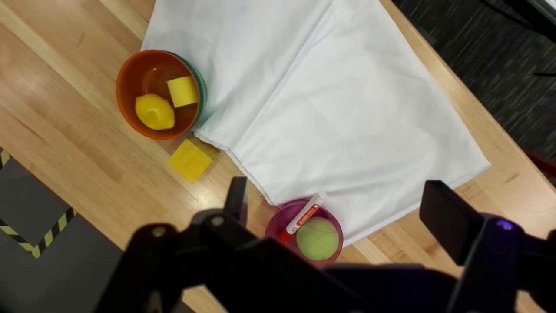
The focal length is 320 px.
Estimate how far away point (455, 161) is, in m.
0.482
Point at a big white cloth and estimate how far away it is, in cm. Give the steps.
Location: (347, 117)
Edges: (224, 150), (400, 31)
Size in the image = √((400 - 224)² + (150 - 31)²) = 212 px
Actual size ≈ 30.4 cm
Distance from the camera = focal length · actual size / size in the image = 320 · 30.4 / 212 = 45.9 cm
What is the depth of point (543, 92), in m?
1.372
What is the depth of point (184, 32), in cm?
46.4
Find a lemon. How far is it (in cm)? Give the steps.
Location: (155, 111)
Edges: (135, 112), (173, 112)
Size in the image = 173 - 135 = 38 px
Actual size ≈ 5.3 cm
Distance from the camera = focal length · actual size / size in the image = 320 · 5.3 / 38 = 44.6 cm
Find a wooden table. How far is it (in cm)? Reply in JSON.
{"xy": [65, 109], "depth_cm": 51.3}
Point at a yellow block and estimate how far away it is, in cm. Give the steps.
Location: (190, 161)
Edges: (179, 173), (204, 143)
Size in the image = √((204 - 179)² + (173 - 143)²) = 39 px
Actual size ≈ 5.9 cm
Distance from the camera = focal length · actual size / size in the image = 320 · 5.9 / 39 = 48.4 cm
